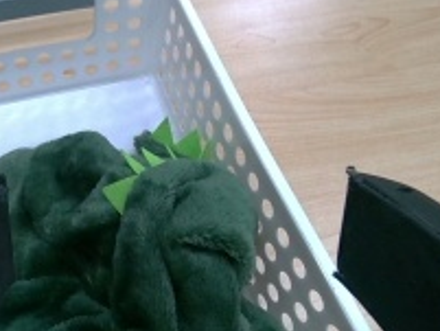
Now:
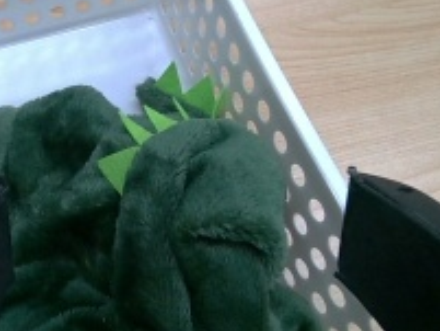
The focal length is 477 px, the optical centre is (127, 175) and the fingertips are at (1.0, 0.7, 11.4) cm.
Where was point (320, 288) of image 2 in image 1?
[288, 307]
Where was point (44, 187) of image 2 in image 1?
[56, 211]
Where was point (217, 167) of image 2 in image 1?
[200, 192]
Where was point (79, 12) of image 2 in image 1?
[88, 74]
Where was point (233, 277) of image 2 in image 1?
[210, 277]
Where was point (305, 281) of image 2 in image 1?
[275, 304]
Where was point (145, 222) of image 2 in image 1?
[141, 233]
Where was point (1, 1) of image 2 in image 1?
[23, 62]
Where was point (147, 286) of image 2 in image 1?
[141, 284]
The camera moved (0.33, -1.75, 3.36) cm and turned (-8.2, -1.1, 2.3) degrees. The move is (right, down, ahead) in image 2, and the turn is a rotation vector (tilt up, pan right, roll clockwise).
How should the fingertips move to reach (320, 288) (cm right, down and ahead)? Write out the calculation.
Match in image 1: (288, 307)
Lens distortion: small
With the camera's turn undone = (288, 307) rotated by (8.2, 1.1, -2.3) degrees = (297, 230)
Disparity in y = 230 - 288 = -58 px
Pixels from centre = 230 - 175 = 55 px
Depth = (focal length * move down - pixels from centre * move ahead) / disparity = (477 * (-1.75) - 55 * 3.36) / (-58) = (-834.75 - 184.8) / (-58) = -1019.55 / (-58) = 17.6 cm
Right of the camera = (x - centre x) * depth / focal length = (320 - 127) * 17.6 / 477 = 7.1 cm
Down from the camera = (y - centre y) * depth / focal length = (288 - 175) * 17.6 / 477 = 4.2 cm
From the fingertips = (right, down, depth) - fingertips = (7.1, 4.2, 17.6) - (1.0, 0.7, 11.4) = (6.1, 3.5, 6.2) cm
Between the fingers? no
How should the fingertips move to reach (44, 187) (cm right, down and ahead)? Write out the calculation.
Match in image 1: (56, 211)
Lens distortion: small
With the camera's turn undone = (56, 211) rotated by (8.2, 1.1, -2.3) degrees = (66, 145)
Disparity in y = 145 - 187 = -42 px
Pixels from centre = 145 - 175 = -30 px
Depth = (focal length * move down - pixels from centre * move ahead) / disparity = (477 * (-1.75) - (-30) * 3.36) / (-42) = (-834.75 - (-100.8)) / (-42) = -733.95 / (-42) = 17.5 cm
Right of the camera = (x - centre x) * depth / focal length = (44 - 127) * 17.5 / 477 = -3.0 cm
Down from the camera = (y - centre y) * depth / focal length = (187 - 175) * 17.5 / 477 = 0.4 cm
From the fingertips = (right, down, depth) - fingertips = (-3.0, 0.4, 17.5) - (1.0, 0.7, 11.4) = (-4.0, -0.3, 6.1) cm
Between the fingers? no
